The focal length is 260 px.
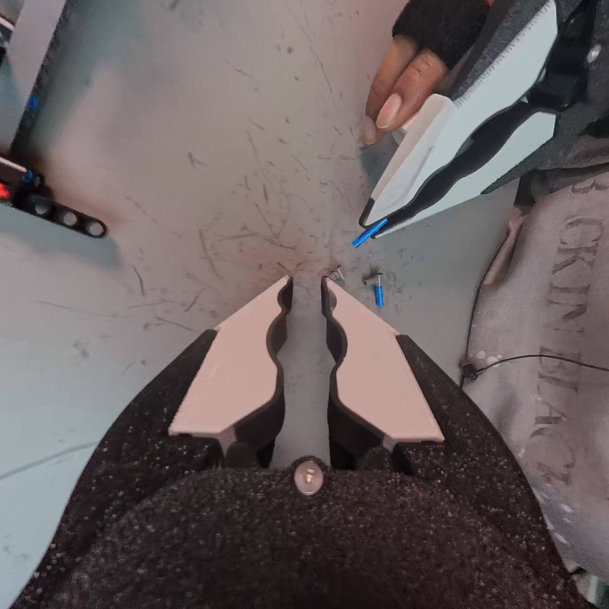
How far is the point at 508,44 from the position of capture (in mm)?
101

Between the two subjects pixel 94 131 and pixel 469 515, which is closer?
pixel 469 515

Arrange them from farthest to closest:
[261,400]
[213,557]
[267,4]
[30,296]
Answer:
[267,4]
[30,296]
[261,400]
[213,557]

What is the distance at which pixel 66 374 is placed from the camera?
0.359ft

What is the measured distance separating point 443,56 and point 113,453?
18.5 cm

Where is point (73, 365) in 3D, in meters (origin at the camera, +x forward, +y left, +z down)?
(0.111, 0.096, 0.026)

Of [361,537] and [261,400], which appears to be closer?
[361,537]

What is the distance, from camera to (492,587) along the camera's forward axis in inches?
1.51

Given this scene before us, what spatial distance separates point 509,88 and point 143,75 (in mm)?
156

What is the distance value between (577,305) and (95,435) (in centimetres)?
32.9

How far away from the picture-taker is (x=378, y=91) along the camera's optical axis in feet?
0.467

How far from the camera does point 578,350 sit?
203 millimetres

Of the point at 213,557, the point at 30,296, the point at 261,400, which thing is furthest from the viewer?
the point at 30,296

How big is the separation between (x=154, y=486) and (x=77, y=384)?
8.7 cm

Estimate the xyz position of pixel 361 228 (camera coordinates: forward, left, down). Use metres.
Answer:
(0.182, -0.040, -0.052)

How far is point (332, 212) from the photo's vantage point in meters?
0.169

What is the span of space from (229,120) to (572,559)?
1.312 feet

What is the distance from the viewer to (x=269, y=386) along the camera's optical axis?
0.245 ft

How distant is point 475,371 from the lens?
0.240m

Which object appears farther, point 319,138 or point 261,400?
point 319,138

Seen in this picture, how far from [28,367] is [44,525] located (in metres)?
0.068

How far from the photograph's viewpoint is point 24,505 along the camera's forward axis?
0.106 m

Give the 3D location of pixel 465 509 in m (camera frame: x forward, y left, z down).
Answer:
(0.047, -0.029, 0.037)
